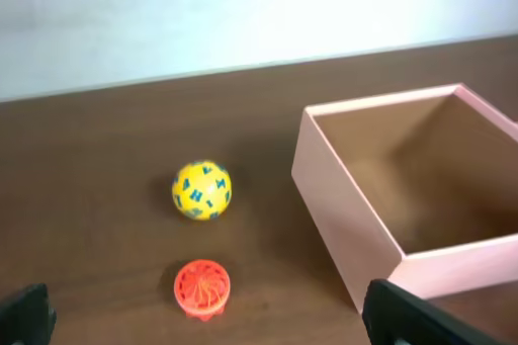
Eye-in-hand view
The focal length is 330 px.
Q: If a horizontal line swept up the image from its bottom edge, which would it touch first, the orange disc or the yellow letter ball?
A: the orange disc
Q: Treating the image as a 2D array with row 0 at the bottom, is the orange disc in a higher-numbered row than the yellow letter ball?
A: no
